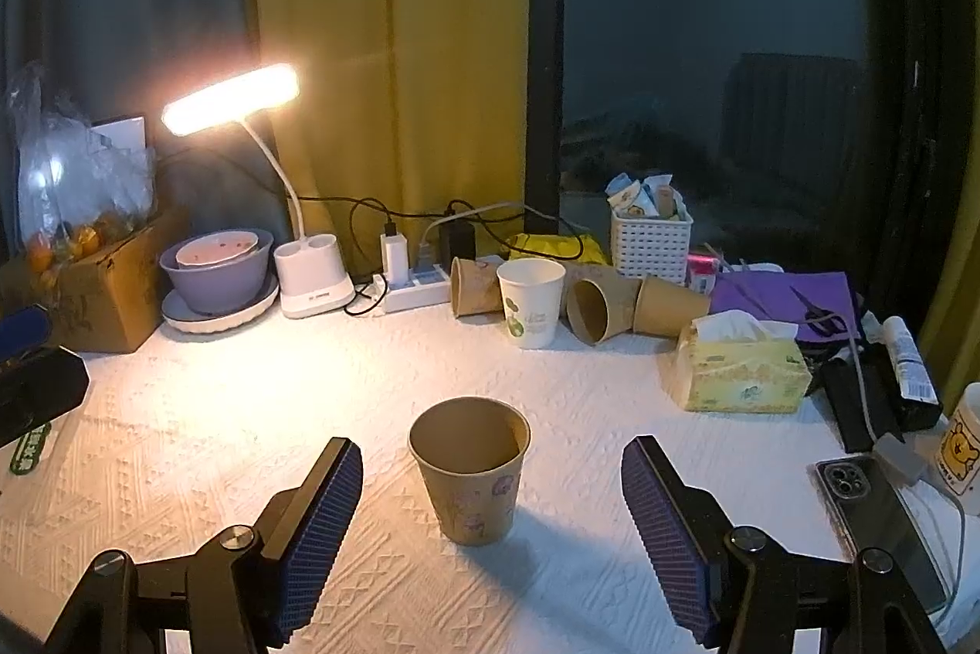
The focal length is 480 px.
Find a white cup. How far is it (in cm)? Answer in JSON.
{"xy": [530, 284], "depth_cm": 47.2}
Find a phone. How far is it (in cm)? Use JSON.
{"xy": [869, 514], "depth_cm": 25.4}
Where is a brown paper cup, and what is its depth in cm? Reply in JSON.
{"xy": [469, 444], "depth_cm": 31.2}
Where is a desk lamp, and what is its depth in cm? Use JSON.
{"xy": [315, 284], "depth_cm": 61.2}
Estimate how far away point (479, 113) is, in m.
0.55
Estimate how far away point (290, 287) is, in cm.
60.3
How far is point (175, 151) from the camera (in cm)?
57.1
